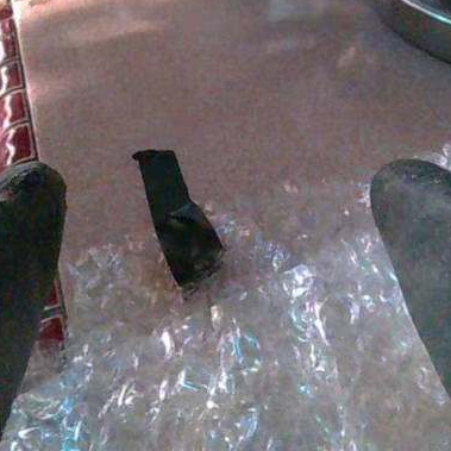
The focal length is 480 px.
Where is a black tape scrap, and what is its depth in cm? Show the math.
Location: (175, 218)
Opposite edges: (152, 224), (196, 202)
Apparent span = sqrt((196 - 152)^2 + (224 - 202)^2) = 49 px
Actual span: about 1.6 cm
Distance = focal length * actual span / apparent span = 480 * 1.6 / 49 = 15.7 cm
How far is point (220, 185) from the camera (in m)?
0.165
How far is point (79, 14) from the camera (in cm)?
23.9
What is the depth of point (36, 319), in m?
0.081
